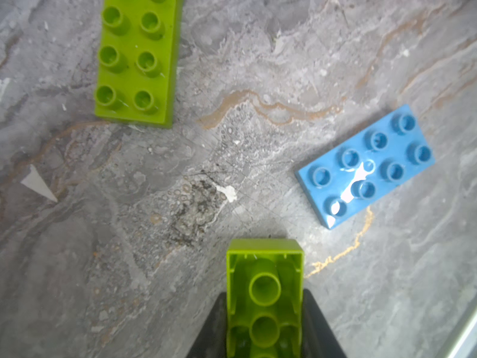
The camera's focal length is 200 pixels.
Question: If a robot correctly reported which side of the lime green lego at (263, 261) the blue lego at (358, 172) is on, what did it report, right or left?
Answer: right

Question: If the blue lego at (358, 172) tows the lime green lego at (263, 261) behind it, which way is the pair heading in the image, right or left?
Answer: right

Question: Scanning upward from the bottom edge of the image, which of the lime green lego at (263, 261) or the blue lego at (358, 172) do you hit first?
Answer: the lime green lego

